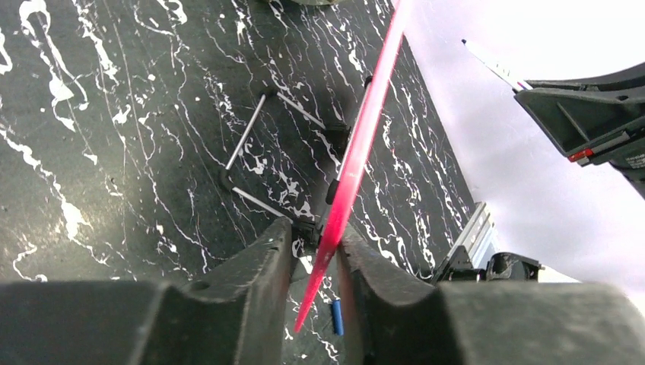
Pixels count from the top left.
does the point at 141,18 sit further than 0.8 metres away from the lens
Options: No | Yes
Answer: No
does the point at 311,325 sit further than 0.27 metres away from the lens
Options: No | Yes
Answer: Yes
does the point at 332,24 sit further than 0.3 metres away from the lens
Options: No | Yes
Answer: Yes
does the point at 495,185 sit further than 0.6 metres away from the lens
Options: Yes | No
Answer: Yes
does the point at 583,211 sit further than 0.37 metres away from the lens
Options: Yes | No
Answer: Yes
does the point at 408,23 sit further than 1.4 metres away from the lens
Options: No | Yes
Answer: No
